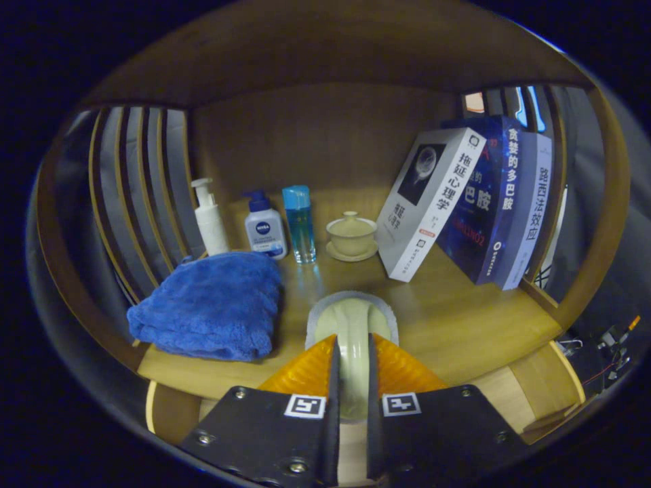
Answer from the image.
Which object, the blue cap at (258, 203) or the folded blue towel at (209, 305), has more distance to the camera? It's the blue cap.
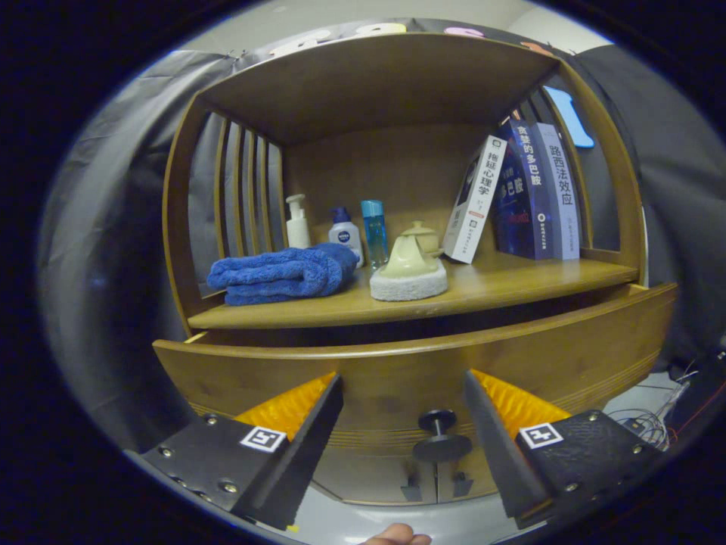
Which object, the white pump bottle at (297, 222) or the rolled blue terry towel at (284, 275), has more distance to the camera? It's the white pump bottle.
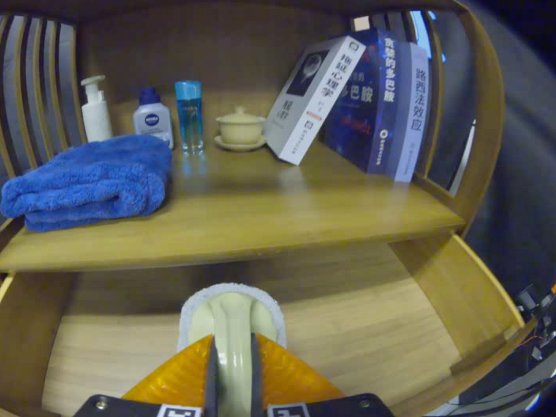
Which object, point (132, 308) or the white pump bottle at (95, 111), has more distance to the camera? It's the white pump bottle at (95, 111).
